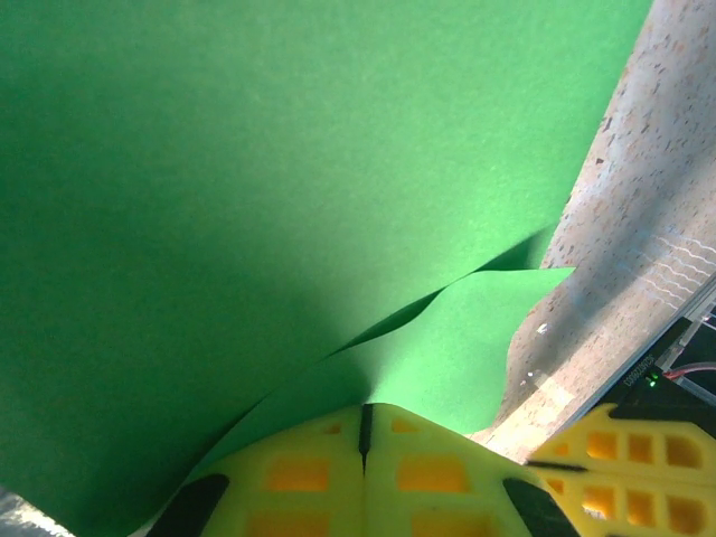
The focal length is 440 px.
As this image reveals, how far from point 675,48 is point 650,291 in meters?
0.182

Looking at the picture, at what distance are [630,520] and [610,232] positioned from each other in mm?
93

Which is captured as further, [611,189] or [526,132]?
[611,189]

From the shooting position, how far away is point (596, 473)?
0.149 metres

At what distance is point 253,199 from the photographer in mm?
51

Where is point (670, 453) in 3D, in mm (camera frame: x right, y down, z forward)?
(105, 62, 145)

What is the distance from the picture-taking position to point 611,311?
20.5 centimetres

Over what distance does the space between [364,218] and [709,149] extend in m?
0.172

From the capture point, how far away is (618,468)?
0.482 feet

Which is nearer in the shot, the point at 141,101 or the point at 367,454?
the point at 141,101

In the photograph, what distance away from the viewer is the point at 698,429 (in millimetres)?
142

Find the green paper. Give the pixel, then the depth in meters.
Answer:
(225, 201), 0.049 meters

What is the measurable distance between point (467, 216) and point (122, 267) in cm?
5.7

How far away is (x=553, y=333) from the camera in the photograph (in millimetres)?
160

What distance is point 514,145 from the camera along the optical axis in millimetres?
77

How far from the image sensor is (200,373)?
6.0cm

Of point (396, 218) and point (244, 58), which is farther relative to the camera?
point (396, 218)

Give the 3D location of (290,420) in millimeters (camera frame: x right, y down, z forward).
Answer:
(-12, 28, 79)
